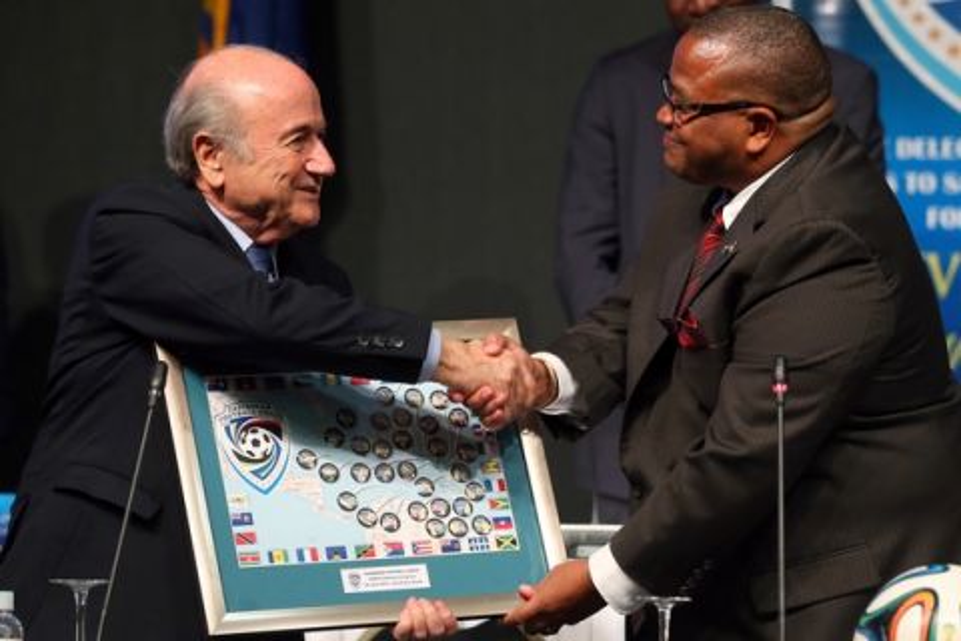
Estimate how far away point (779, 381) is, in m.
7.405
